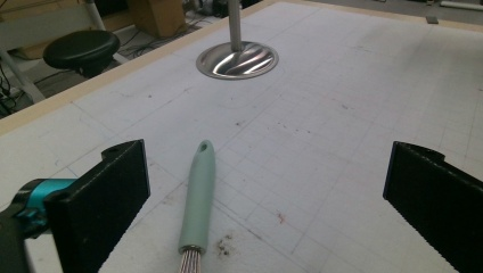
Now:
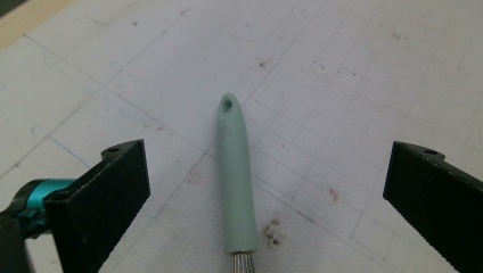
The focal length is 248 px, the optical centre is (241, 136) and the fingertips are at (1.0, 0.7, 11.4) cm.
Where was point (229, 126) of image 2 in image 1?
[201, 159]
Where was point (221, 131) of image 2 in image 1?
[194, 164]
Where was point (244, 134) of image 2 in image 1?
[212, 166]
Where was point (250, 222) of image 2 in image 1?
[203, 224]
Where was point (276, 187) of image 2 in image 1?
[233, 210]
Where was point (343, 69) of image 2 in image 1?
[300, 128]
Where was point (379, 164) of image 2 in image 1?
[323, 196]
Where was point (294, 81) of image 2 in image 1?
[261, 135]
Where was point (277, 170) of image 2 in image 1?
[236, 197]
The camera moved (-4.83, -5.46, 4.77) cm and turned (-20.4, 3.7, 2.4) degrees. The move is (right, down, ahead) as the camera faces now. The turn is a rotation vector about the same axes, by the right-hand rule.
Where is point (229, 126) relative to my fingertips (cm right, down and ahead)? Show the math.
Match in image 1: (201, 159)
Lens distortion: small
Without the rotation = (201, 159) rotated by (20.4, -3.7, -2.4) degrees = (182, 71)
Disparity in y = 71 - 126 = -55 px
Pixels from centre = 71 - 136 = -65 px
Depth = (focal length * move down - pixels from centre * move ahead) / disparity = (248 * (-5.46) - (-65) * 4.77) / (-55) = (-1354.08 - (-310.05)) / (-55) = -1044.03 / (-55) = 19.0 cm
Right of the camera = (x - centre x) * depth / focal length = (229 - 241) * 19.0 / 248 = -0.9 cm
Down from the camera = (y - centre y) * depth / focal length = (126 - 136) * 19.0 / 248 = -0.8 cm
From the fingertips = (right, down, depth) - fingertips = (-0.9, -0.8, 19.0) - (1.0, 0.7, 11.4) = (-1.9, -1.5, 7.6) cm
Between the fingers? no
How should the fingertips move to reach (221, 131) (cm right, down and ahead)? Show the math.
Match in image 1: (194, 164)
Lens distortion: small
Without the rotation = (194, 164) rotated by (20.4, -3.7, -2.4) degrees = (175, 77)
Disparity in y = 77 - 131 = -54 px
Pixels from centre = 77 - 136 = -59 px
Depth = (focal length * move down - pixels from centre * move ahead) / disparity = (248 * (-5.46) - (-59) * 4.77) / (-54) = (-1354.08 - (-281.43)) / (-54) = -1072.65 / (-54) = 19.9 cm
Right of the camera = (x - centre x) * depth / focal length = (221 - 241) * 19.9 / 248 = -1.6 cm
Down from the camera = (y - centre y) * depth / focal length = (131 - 136) * 19.9 / 248 = -0.4 cm
From the fingertips = (right, down, depth) - fingertips = (-1.6, -0.4, 19.9) - (1.0, 0.7, 11.4) = (-2.6, -1.1, 8.5) cm
Between the fingers? no
